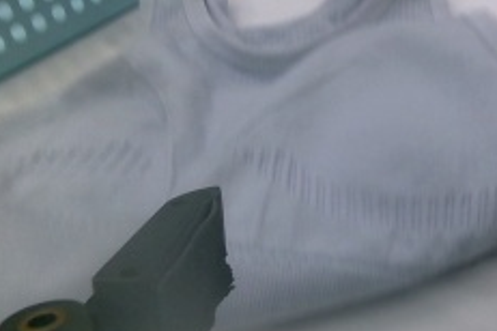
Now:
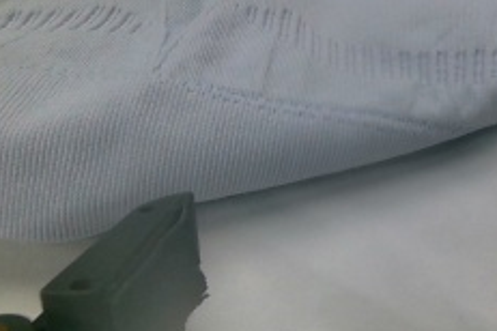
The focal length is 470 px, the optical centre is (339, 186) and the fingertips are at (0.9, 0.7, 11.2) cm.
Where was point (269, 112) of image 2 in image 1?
[261, 263]
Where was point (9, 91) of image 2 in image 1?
[37, 243]
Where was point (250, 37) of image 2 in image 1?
[247, 183]
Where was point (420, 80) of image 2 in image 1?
[397, 227]
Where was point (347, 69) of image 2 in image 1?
[332, 216]
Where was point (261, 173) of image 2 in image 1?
[256, 310]
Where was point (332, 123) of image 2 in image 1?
[316, 273]
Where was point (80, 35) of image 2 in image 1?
[98, 177]
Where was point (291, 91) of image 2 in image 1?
[282, 240]
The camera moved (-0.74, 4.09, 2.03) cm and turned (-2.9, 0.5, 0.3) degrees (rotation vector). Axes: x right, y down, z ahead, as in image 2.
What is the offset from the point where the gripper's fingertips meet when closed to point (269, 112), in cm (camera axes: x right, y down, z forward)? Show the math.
Same point in image 1: (261, 263)
Lens distortion: small
Corrected for the turn = (261, 263) rotated by (2.9, -0.5, -0.3) degrees = (258, 239)
Disparity in y = 239 - 112 = 127 px
Pixels from centre = 239 - 186 = 53 px
Depth = (focal length × move down - pixels from centre × move ahead) / disparity = (470 × 4.09 - 53 × 2.03) / 127 = (1922.3 - 107.59) / 127 = 1814.71 / 127 = 14.3 cm
Right of the camera = (x - centre x) × depth / focal length = (269 - 339) × 14.3 / 470 = -2.1 cm
Down from the camera = (y - centre y) × depth / focal length = (112 - 186) × 14.3 / 470 = -2.3 cm
From the fingertips = (right, down, depth) - fingertips = (-2.1, -2.3, 14.3) - (0.9, 0.7, 11.2) = (-3.0, -3.0, 3.1) cm
Would the fingertips close on that exact spot? no
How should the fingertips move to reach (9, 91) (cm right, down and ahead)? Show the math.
Same point in image 1: (37, 243)
Lens distortion: small
Corrected for the turn = (37, 243) rotated by (2.9, -0.5, -0.3) degrees = (33, 221)
Disparity in y = 221 - 91 = 130 px
Pixels from centre = 221 - 186 = 35 px
Depth = (focal length × move down - pixels from centre × move ahead) / disparity = (470 × 4.09 - 35 × 2.03) / 130 = (1922.3 - 71.05) / 130 = 1851.25 / 130 = 14.2 cm
Right of the camera = (x - centre x) × depth / focal length = (9 - 339) × 14.2 / 470 = -10.0 cm
Down from the camera = (y - centre y) × depth / focal length = (91 - 186) × 14.2 / 470 = -2.9 cm
From the fingertips = (right, down, depth) - fingertips = (-10.0, -2.9, 14.2) - (0.9, 0.7, 11.2) = (-10.9, -3.6, 3.0) cm
Would the fingertips close on that exact spot? no
